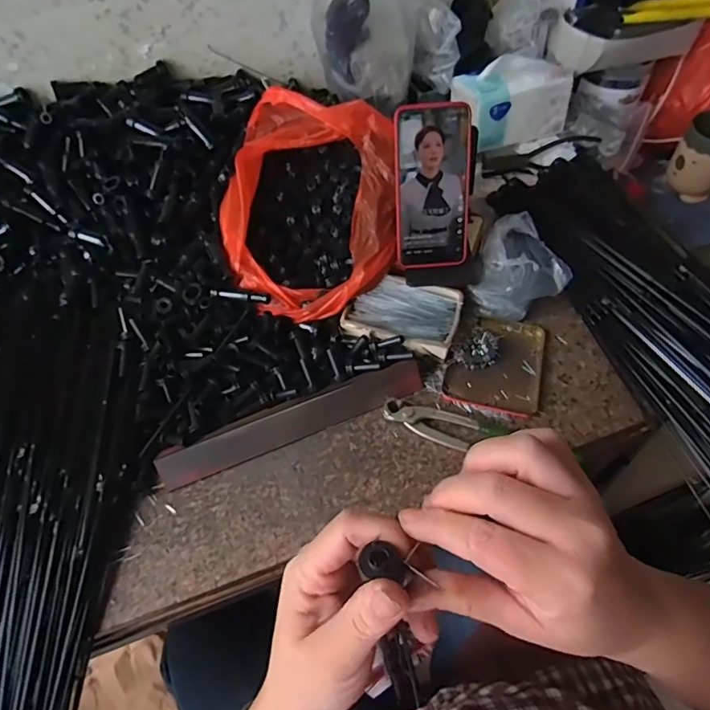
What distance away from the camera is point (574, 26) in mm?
665

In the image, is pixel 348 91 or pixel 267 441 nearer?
pixel 267 441

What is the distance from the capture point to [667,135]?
0.76 m

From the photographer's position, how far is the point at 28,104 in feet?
2.14

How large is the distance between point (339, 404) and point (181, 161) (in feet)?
1.22

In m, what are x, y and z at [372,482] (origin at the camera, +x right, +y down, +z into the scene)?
(0.017, 0.127, 0.479)

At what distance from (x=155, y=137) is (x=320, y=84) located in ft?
0.95

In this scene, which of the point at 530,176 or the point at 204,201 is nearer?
the point at 204,201

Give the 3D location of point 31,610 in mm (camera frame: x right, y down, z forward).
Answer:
(-275, 217, 405)

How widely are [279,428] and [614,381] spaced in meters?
0.37

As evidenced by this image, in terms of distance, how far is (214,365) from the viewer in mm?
518

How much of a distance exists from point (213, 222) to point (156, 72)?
0.27 meters

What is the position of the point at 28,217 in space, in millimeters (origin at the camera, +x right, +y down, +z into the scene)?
(-409, -172, 606)

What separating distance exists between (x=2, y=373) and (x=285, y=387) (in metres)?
0.29

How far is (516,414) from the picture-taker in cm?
51.3

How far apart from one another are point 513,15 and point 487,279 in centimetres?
40.3

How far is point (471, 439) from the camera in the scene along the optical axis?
496 millimetres

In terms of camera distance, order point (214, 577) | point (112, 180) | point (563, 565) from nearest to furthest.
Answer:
1. point (563, 565)
2. point (214, 577)
3. point (112, 180)

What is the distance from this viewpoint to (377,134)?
556 millimetres

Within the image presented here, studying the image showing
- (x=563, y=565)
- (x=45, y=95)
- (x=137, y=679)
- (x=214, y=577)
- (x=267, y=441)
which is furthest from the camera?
(x=137, y=679)

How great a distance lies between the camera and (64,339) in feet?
1.72

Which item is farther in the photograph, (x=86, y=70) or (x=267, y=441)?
(x=86, y=70)

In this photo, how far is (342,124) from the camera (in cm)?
54.5
